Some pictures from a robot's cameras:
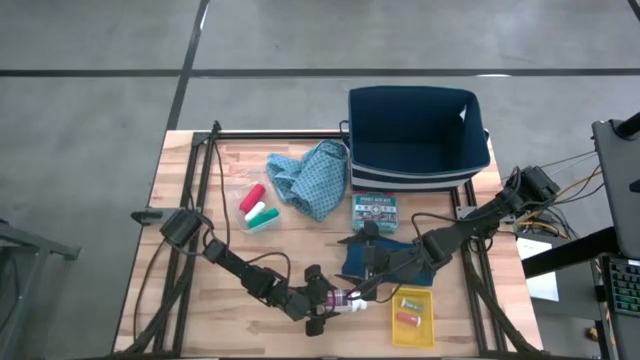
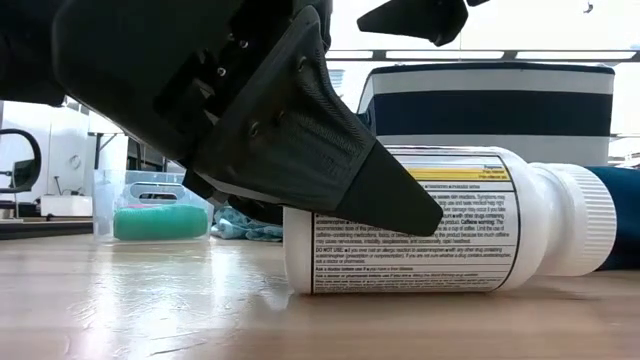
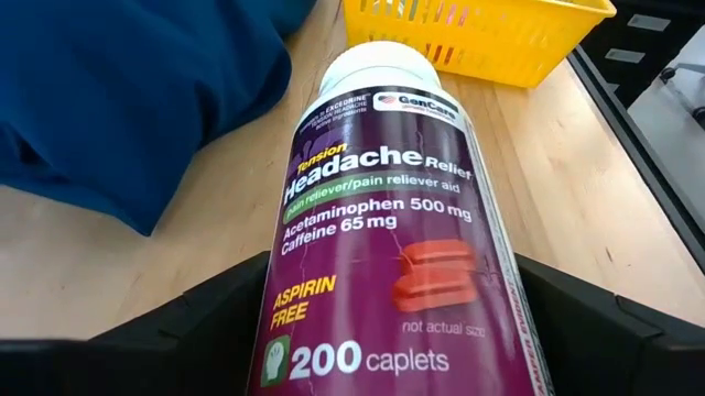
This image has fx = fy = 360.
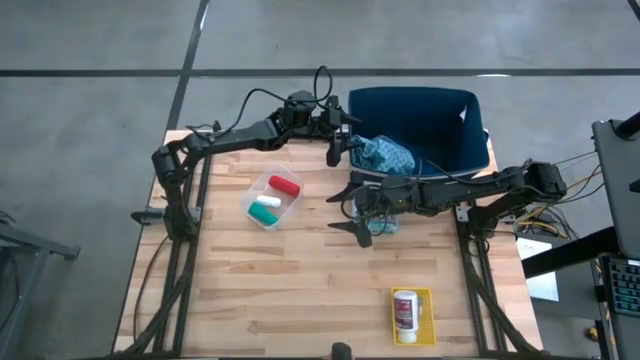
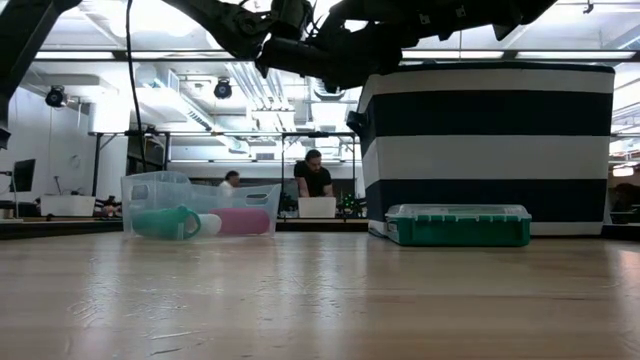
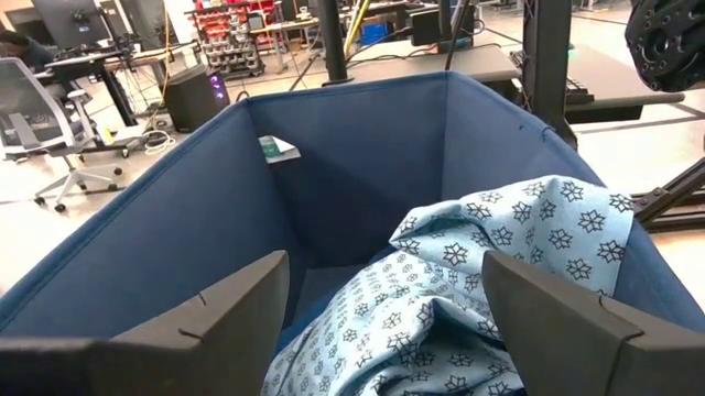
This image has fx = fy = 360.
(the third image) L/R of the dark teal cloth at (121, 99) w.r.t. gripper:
Left.
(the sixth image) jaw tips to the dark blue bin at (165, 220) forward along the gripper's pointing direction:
146 millimetres.
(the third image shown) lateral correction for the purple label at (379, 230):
6 millimetres left.
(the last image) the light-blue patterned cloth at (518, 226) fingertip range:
69 millimetres.
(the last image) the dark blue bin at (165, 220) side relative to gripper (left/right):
Left.
